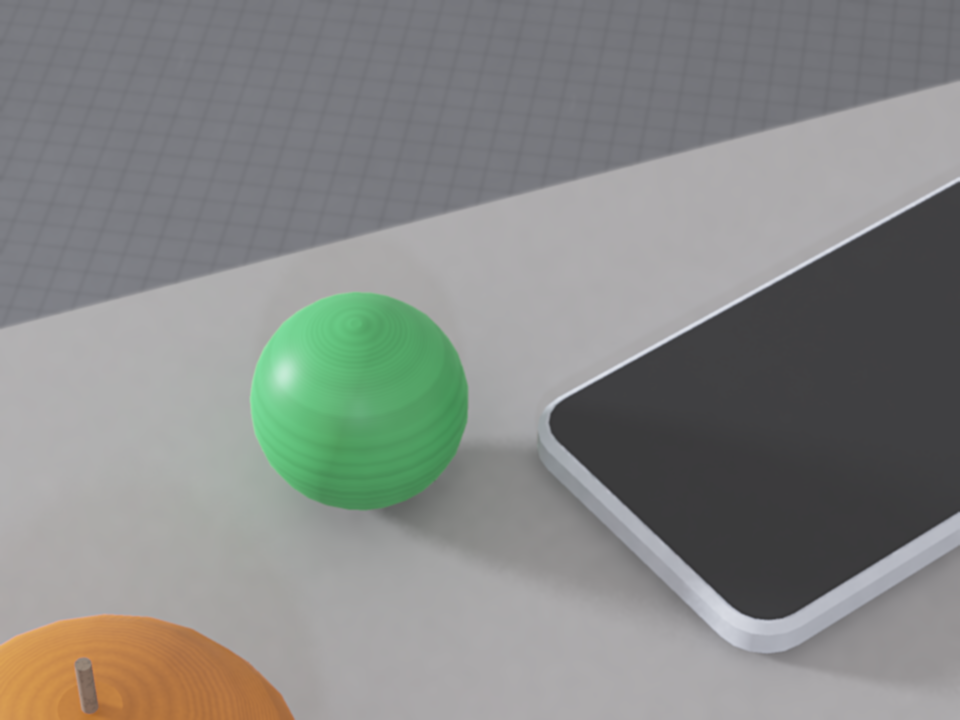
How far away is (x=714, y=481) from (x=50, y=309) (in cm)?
158.4

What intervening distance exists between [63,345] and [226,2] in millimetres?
1778

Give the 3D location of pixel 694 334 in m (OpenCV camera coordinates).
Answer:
(0.041, -0.005, 0.561)

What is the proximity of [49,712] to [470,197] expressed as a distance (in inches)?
68.40

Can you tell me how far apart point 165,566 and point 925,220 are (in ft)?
0.553

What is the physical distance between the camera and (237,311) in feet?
1.895

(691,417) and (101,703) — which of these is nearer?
(101,703)

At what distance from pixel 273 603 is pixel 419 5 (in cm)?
182.3

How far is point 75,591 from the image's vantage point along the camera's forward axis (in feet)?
1.729

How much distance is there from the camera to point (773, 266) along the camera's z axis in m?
0.586

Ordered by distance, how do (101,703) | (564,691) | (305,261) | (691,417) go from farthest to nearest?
(305,261) → (691,417) → (564,691) → (101,703)

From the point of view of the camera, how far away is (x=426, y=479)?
52.6cm

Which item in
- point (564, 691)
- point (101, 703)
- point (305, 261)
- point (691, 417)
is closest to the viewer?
point (101, 703)

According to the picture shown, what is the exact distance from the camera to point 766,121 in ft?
7.272

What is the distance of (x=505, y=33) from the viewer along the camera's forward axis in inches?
90.27

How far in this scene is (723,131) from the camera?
220.9 cm

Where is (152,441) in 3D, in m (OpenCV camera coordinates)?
(-0.062, 0.015, 0.553)

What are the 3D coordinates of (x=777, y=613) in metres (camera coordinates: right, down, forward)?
(0.052, 0.045, 0.512)

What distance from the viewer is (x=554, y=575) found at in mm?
529

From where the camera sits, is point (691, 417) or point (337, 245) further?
point (337, 245)

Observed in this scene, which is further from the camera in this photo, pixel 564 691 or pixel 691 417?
pixel 691 417

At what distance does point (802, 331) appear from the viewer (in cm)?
56.1

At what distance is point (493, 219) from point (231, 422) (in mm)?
76
